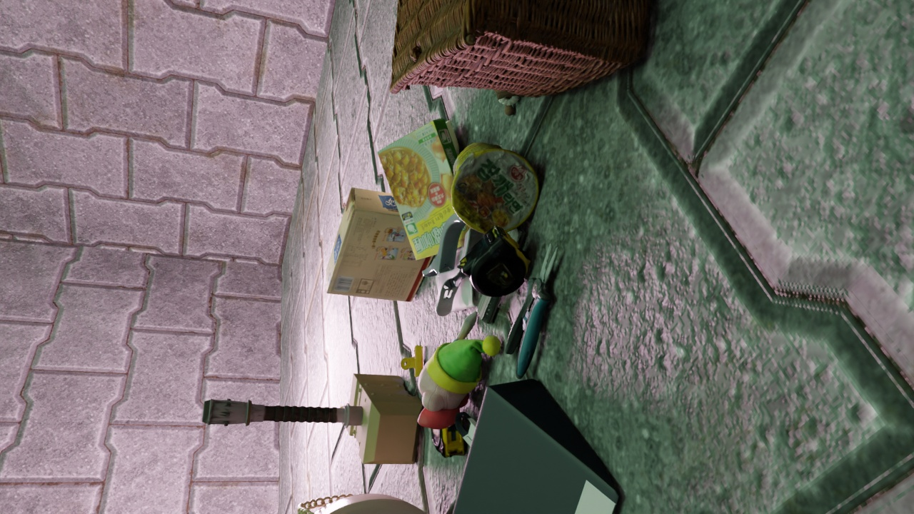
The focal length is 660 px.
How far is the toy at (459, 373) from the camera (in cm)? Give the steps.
Edge pixels: (487, 335), (428, 428)
Real size ≈ 13.9 cm
Size in the image = sqrt((487 - 428)^2 + (428 - 335)^2) = 110 px
Distance from the camera = focal length * real size / size in the image = 660 * 13.9 / 110 = 83.4 cm
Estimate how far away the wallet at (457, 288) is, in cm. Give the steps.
Edge pixels: (458, 266), (458, 311)
Real size ≈ 6.1 cm
Size in the image = 311 - 266 = 45 px
Distance from the camera = focal length * real size / size in the image = 660 * 6.1 / 45 = 89.5 cm
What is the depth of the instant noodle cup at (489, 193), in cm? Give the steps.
Edge pixels: (484, 143), (484, 233)
Real size ≈ 10.6 cm
Size in the image = 233 - 143 = 90 px
Distance from the camera = focal length * real size / size in the image = 660 * 10.6 / 90 = 77.7 cm
